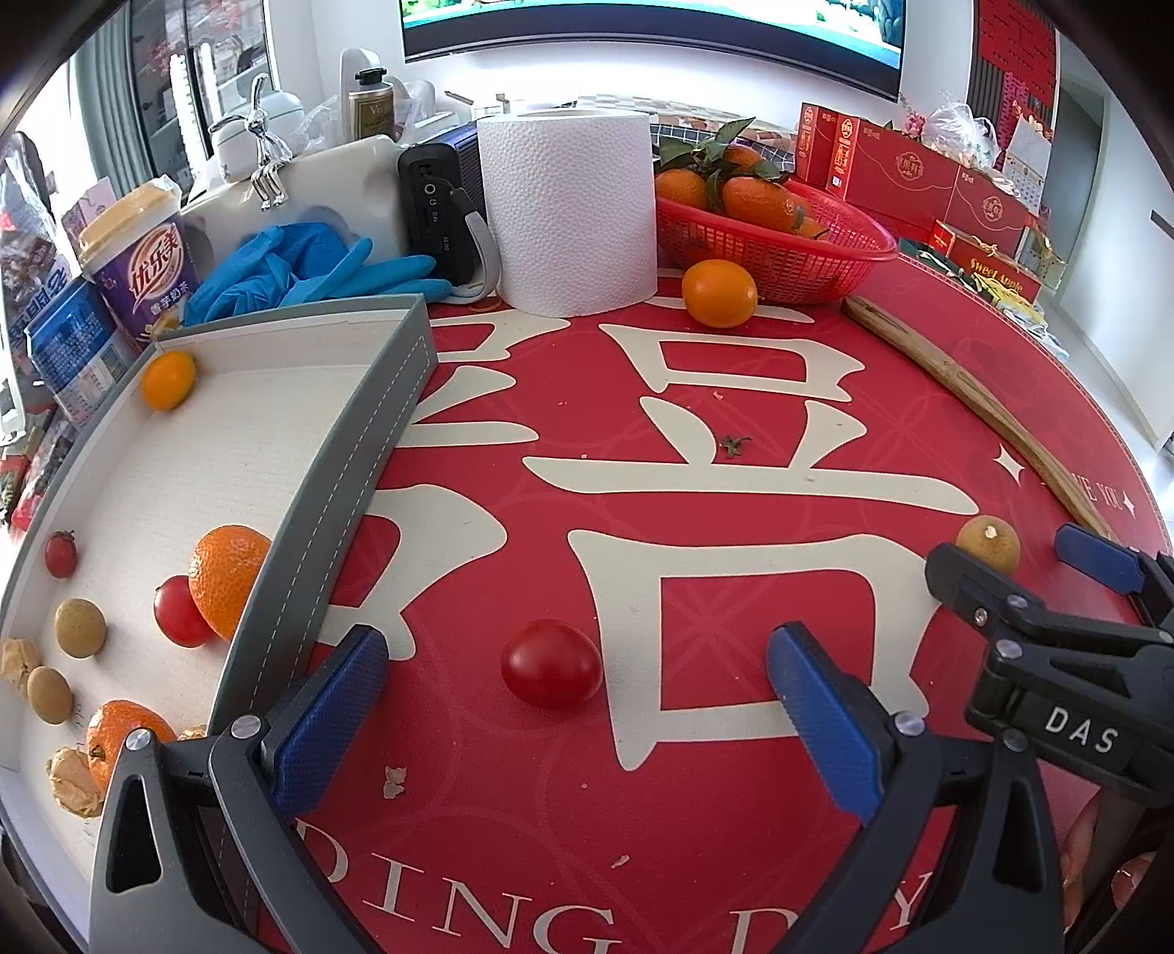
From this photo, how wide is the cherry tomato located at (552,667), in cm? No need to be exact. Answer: ~2 centimeters.
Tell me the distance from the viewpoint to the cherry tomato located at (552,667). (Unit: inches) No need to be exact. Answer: ~4 inches.
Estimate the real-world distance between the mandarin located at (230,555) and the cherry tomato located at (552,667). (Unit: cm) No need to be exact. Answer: ~9 centimeters.
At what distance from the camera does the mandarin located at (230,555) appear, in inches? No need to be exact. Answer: ~4 inches.
